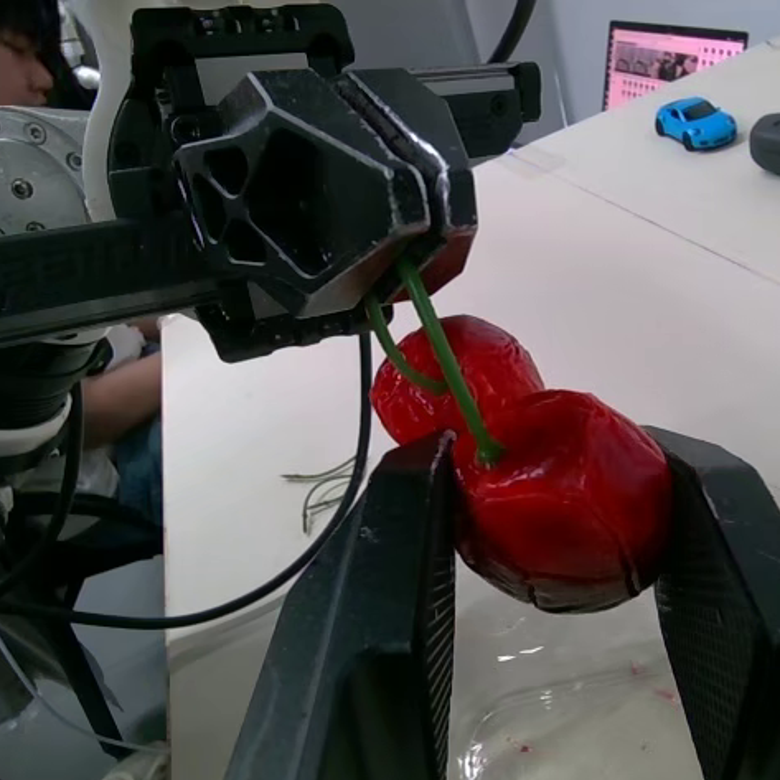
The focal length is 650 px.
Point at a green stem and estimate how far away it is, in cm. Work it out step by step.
Location: (488, 446)
Edge pixels: (399, 262), (495, 463)
Size in the image = √((495 − 399)² + (463 − 262)²) = 223 px
Real size ≈ 2.6 cm
Depth = focal length × real size ÷ size in the image = 650 × 2.6 ÷ 223 = 7.6 cm
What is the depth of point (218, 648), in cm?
29.5
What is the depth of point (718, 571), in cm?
6.4
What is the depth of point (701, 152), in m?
0.550
